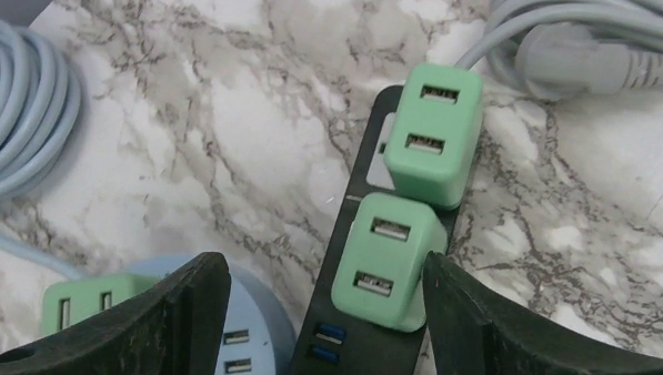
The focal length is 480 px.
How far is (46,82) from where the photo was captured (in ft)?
0.89

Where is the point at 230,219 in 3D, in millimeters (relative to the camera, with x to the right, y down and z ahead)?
(-53, 17, 253)

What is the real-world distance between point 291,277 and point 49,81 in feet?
0.58

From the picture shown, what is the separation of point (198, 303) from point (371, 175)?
0.11 metres

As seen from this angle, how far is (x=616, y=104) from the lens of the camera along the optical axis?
220 mm

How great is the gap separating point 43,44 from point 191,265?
22.9 cm

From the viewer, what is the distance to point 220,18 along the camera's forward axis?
0.961ft

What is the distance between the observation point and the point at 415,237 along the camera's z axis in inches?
5.86

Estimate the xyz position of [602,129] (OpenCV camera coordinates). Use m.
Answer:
(0.124, -0.027, 0.218)

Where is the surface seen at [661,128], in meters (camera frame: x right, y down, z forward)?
(0.148, -0.027, 0.212)

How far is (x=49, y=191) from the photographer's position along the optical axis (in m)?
0.29

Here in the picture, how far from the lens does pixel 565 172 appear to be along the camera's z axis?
0.22 meters

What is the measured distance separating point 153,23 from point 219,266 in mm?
224

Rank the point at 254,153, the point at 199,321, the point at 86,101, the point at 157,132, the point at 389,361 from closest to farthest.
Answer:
the point at 199,321
the point at 389,361
the point at 254,153
the point at 157,132
the point at 86,101

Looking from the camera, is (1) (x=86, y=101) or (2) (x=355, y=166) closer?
(2) (x=355, y=166)

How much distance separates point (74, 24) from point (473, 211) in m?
0.28

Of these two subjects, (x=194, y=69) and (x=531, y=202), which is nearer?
(x=531, y=202)

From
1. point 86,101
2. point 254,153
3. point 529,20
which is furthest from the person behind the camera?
point 86,101

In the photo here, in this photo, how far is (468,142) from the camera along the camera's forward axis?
157 millimetres

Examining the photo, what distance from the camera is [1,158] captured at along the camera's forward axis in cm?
26.0

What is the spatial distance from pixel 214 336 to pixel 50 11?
30.3 cm

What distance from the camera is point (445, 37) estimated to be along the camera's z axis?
0.25 m
